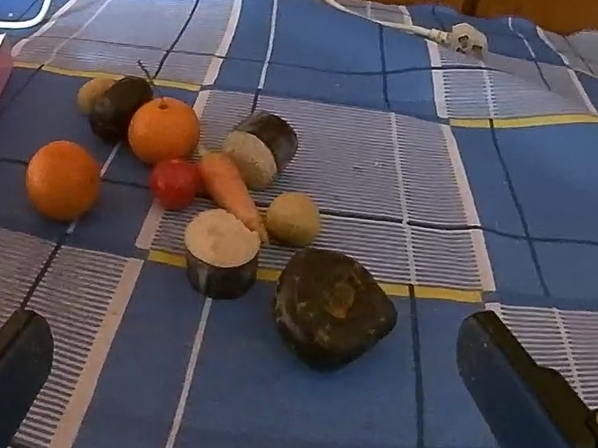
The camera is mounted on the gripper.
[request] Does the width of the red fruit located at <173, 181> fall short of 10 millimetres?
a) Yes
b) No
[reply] b
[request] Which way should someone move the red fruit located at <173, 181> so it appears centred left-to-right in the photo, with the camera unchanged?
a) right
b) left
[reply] a
